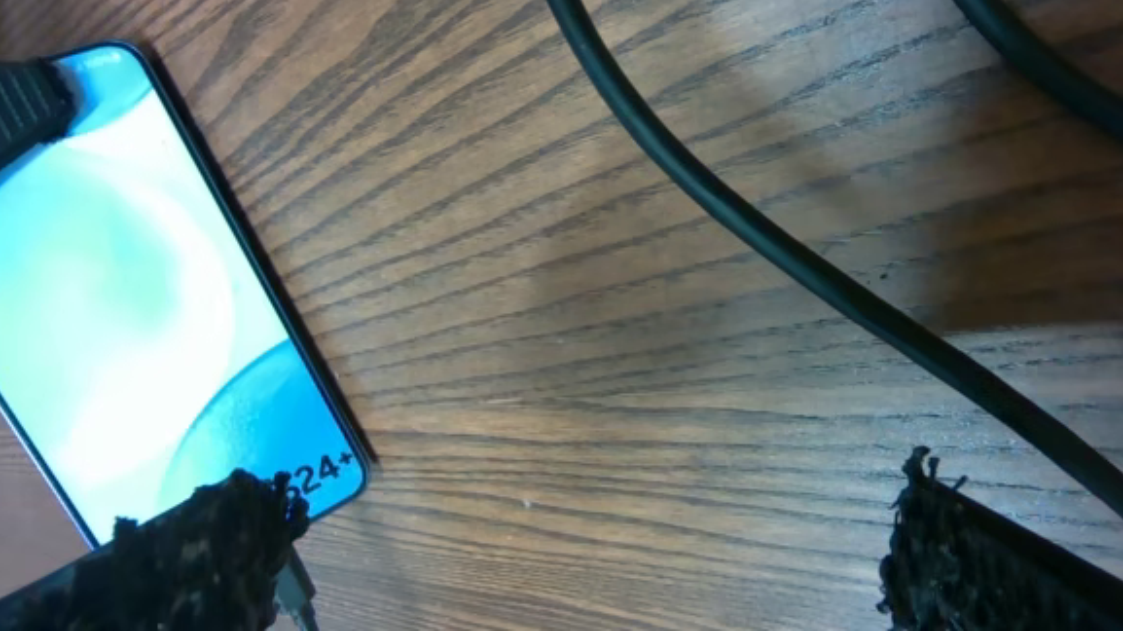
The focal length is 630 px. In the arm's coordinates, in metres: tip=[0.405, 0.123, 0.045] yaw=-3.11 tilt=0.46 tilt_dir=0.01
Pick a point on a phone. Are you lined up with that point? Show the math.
Phone: pixel (158, 378)
Going straight down, the gripper lands at: (704, 347)
Gap right in the image ≈ -0.169 m
Gap up in the image ≈ -0.043 m
Image right, in the arm's axes = (cos(yaw), sin(yaw)) = (cos(-3.11), sin(-3.11)) = (-1.000, -0.032)
Image up, in the arm's axes = (-sin(yaw), cos(yaw)) = (0.032, -1.000)
Move = gap right × image right + gap up × image up = -0.169 × (-1.000, -0.032) + (-0.043) × (0.032, -1.000) = (0.168, 0.048) m
Goal = tip + move = (0.405, 0.123) + (0.168, 0.048) = (0.573, 0.171) m
Distance to move = √(0.168² + 0.048²) = 0.175 m
Lined up (within 0.02 m)? 0.175 ≥ 0.02, so no
